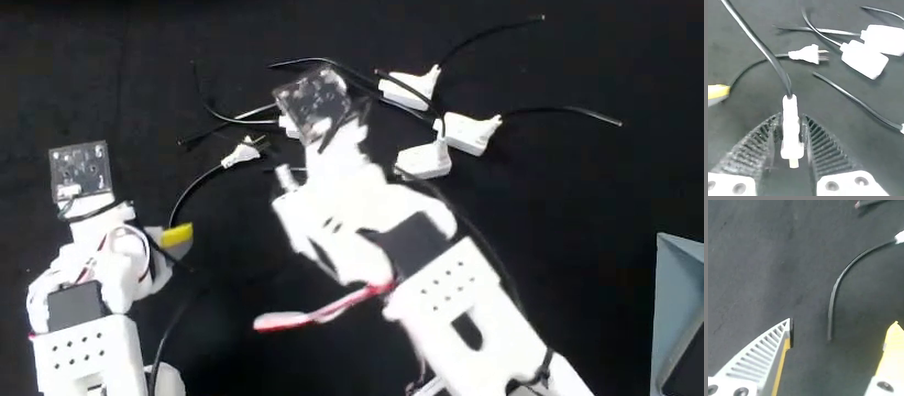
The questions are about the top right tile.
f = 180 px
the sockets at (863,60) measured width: 3.4 centimetres
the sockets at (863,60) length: 6.5 centimetres
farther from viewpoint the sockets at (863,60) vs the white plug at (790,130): The sockets
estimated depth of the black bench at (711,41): 29.4 centimetres
